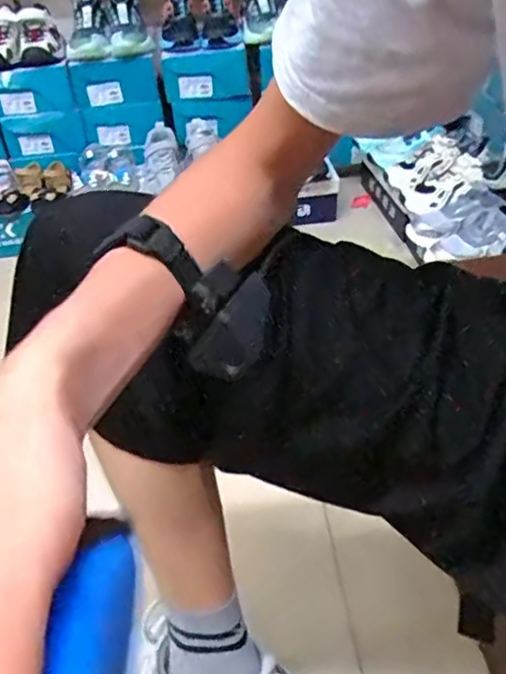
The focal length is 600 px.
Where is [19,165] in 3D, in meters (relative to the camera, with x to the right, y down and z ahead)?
(-0.610, -0.447, 1.518)

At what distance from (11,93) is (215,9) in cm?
55.2

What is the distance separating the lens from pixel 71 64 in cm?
133.7

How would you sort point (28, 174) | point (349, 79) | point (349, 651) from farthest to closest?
1. point (28, 174)
2. point (349, 651)
3. point (349, 79)

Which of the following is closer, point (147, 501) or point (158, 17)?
point (147, 501)

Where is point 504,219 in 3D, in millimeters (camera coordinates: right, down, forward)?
(446, -209, 1077)

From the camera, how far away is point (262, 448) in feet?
1.62

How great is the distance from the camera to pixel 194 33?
1.39 meters

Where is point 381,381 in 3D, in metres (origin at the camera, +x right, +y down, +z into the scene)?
(0.102, 0.035, 0.490)

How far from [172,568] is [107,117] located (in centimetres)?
126.5

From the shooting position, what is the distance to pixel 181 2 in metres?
1.39

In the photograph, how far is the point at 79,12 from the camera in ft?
4.42

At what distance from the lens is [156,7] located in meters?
1.37

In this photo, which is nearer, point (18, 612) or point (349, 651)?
point (18, 612)

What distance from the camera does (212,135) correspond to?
143.5 cm

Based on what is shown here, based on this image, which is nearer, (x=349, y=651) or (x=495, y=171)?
(x=349, y=651)

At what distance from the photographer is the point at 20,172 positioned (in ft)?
4.80

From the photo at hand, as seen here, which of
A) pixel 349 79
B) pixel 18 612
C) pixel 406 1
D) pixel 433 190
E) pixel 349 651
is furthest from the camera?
pixel 433 190

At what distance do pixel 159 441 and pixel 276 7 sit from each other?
1.35 meters

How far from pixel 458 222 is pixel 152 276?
3.198ft

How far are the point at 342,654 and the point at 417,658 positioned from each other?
89 mm

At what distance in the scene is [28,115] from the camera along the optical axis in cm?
148.4

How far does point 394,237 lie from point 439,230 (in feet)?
1.16
